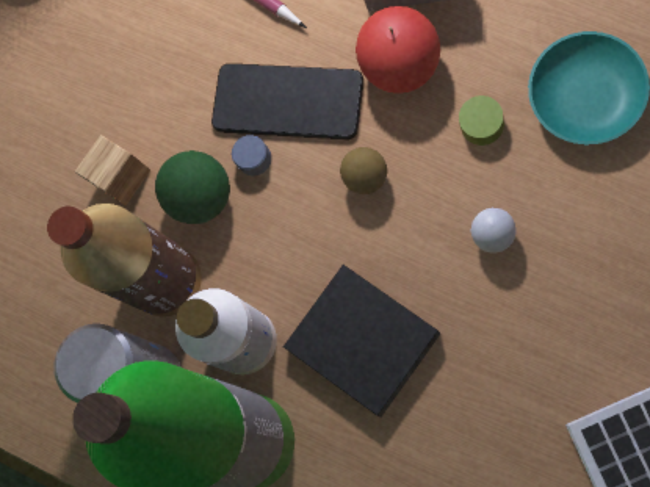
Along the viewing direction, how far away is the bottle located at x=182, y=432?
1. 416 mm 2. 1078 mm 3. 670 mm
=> 3.
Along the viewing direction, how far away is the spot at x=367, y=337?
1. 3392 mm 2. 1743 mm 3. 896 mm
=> 3.
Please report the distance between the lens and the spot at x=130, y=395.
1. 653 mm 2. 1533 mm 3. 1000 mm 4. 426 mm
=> 1.
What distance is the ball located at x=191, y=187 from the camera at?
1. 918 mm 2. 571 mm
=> 1.
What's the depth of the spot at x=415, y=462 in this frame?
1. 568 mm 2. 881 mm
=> 2.
